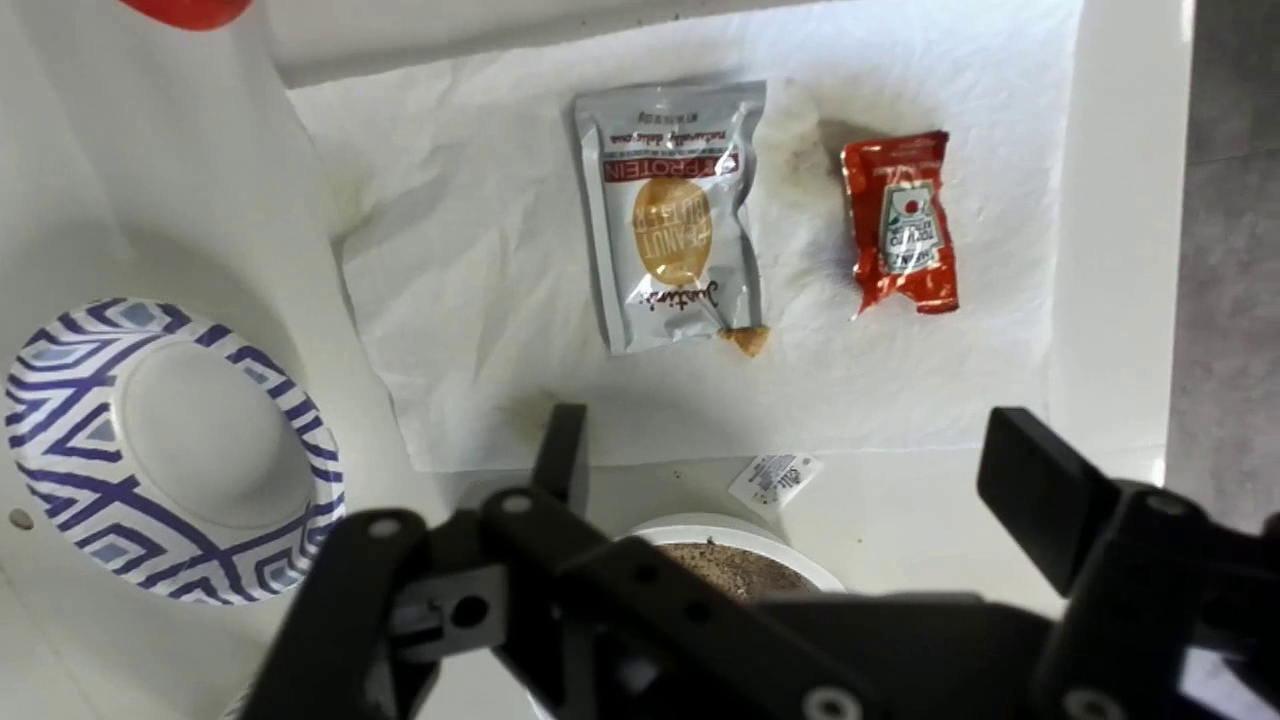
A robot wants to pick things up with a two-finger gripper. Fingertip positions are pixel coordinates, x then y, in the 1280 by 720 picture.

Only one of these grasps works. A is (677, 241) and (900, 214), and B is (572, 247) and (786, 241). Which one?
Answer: B

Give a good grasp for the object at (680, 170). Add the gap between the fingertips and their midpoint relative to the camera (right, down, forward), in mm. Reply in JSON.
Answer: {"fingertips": [[570, 236], [782, 221]], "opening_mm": 83, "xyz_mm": [11, -52, 287]}

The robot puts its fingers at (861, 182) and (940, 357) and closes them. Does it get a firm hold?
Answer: No

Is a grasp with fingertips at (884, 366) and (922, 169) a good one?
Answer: No

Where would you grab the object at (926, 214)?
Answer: [[861, 324], [865, 111]]

